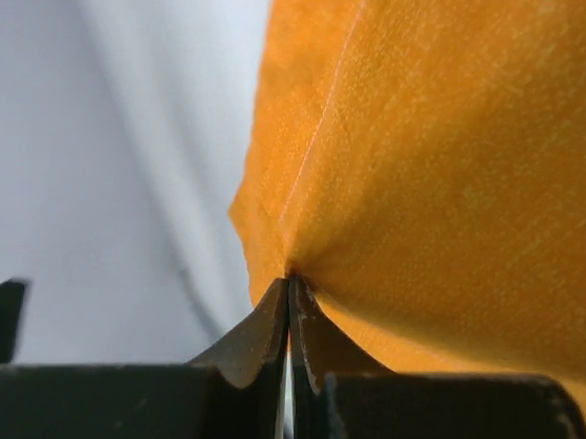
From the camera, how far is pixel column 374, row 298? Answer in a sentence.
=> Looking through the camera, pixel column 374, row 298 is about 14.0 cm away.
Any idea how far pixel column 23, row 70 is from pixel column 247, row 99? Answer in a sentence.
=> From pixel column 23, row 70 to pixel column 247, row 99 it is 43.0 cm.
Work out how far pixel column 415, row 72 is from pixel column 246, row 57. Answer in a sentence.
=> A straight line from pixel column 415, row 72 to pixel column 246, row 57 would be 9.0 cm long.
What's the range from the camera to pixel column 23, row 70? Answer in a sentence.
=> From the viewpoint of this photo, pixel column 23, row 70 is 48.1 cm away.
